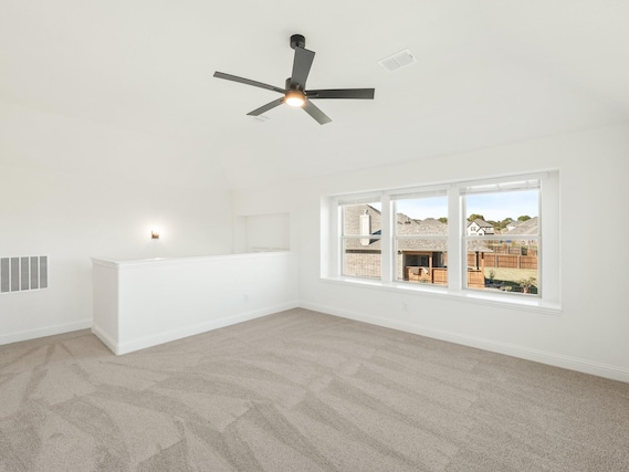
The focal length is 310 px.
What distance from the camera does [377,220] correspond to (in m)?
5.44

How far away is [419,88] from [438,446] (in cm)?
320

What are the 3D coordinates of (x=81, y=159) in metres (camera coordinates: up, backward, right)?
(1.11, -4.54, -3.40)

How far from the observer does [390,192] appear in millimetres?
5090

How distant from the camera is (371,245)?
5.53 m

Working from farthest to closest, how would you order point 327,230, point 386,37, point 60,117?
point 327,230, point 60,117, point 386,37

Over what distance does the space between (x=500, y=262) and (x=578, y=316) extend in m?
1.07

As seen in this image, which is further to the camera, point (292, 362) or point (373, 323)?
point (373, 323)

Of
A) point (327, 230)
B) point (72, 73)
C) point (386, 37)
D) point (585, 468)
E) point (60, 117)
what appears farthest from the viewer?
point (327, 230)

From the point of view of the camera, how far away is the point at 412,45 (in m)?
2.62

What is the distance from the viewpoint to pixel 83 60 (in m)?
2.81

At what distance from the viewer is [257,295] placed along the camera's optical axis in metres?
5.32

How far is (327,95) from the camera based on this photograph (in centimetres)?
270

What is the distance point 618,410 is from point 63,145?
666cm

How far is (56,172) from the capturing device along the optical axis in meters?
4.53

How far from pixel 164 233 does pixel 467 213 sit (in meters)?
5.10

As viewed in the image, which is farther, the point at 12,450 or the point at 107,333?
the point at 107,333

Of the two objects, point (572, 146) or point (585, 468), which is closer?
point (585, 468)

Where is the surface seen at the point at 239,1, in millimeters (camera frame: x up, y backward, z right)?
(1612, -2154, -518)

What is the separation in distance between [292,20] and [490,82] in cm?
197

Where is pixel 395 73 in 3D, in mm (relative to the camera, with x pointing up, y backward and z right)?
(1570, -3041, 779)

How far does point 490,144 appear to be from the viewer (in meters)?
3.75

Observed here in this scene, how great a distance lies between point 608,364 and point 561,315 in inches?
21.8
